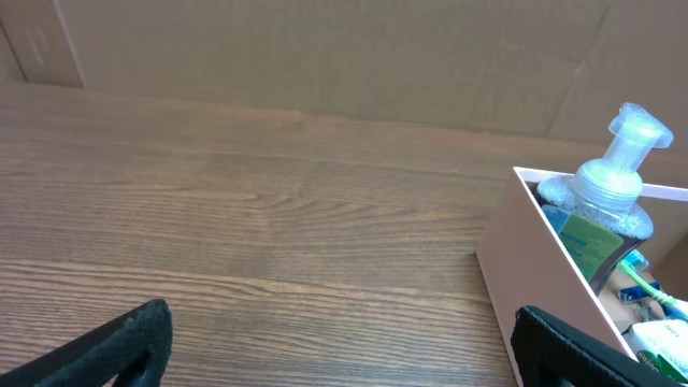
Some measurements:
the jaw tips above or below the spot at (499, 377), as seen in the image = above
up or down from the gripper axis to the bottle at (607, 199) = down
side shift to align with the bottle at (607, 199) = 18.9 cm to the right
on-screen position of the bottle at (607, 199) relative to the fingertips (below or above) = above
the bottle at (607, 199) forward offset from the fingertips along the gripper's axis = 15.1 cm
